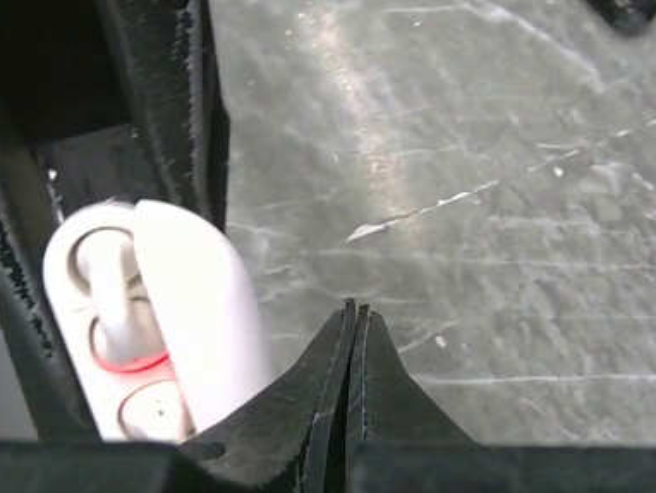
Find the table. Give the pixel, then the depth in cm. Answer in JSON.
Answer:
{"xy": [644, 265], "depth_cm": 44.5}

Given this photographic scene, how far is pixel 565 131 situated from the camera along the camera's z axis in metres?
0.459

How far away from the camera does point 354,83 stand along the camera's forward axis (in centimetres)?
46.3

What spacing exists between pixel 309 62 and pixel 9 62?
1.064ft

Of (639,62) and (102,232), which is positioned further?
(639,62)

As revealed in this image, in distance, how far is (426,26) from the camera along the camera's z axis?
470mm

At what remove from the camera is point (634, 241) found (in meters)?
0.447

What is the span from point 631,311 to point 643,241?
0.163ft

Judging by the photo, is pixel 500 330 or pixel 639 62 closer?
pixel 500 330

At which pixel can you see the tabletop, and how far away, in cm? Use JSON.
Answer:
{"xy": [589, 265], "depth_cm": 44.5}

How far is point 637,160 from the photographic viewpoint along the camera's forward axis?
456mm

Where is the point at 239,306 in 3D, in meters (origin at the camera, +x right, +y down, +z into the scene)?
(-0.016, 0.011, 0.123)

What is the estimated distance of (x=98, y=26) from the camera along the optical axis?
15.9 cm

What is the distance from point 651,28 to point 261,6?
0.280 meters

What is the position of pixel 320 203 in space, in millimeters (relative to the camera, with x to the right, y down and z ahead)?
(-4, -28, 450)

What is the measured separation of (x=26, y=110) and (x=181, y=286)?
0.258 ft

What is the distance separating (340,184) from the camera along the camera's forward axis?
452 mm

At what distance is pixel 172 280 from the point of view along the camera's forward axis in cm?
12.2

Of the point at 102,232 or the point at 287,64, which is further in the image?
the point at 287,64
